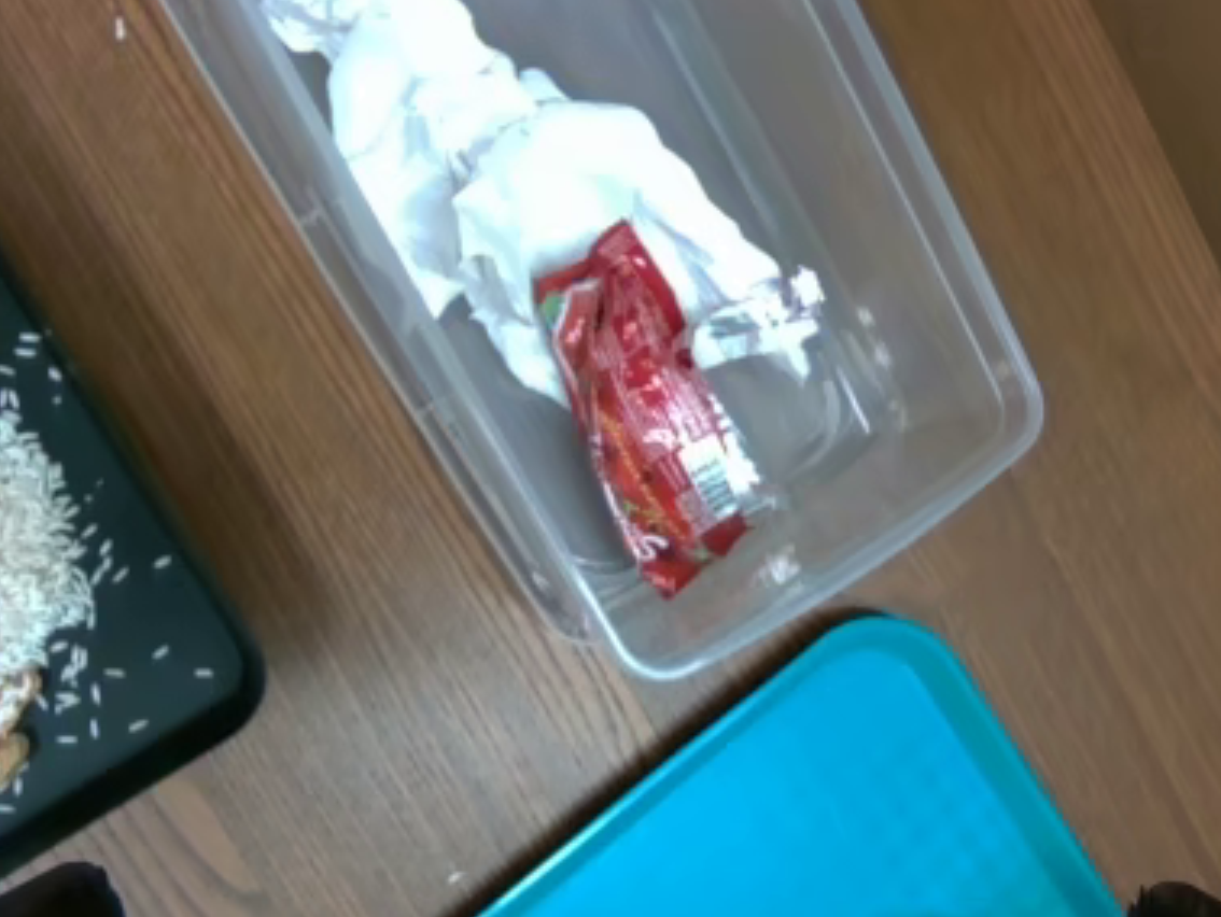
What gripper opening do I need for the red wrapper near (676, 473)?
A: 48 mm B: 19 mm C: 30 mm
A

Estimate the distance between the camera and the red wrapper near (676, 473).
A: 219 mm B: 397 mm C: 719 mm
B

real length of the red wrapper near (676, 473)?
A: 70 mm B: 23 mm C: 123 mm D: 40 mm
C

